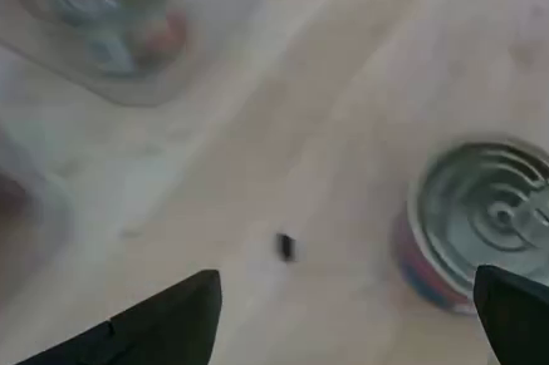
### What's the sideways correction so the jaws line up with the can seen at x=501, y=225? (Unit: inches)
3.0 inches to the right

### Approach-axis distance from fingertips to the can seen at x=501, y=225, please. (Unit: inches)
2.9 inches

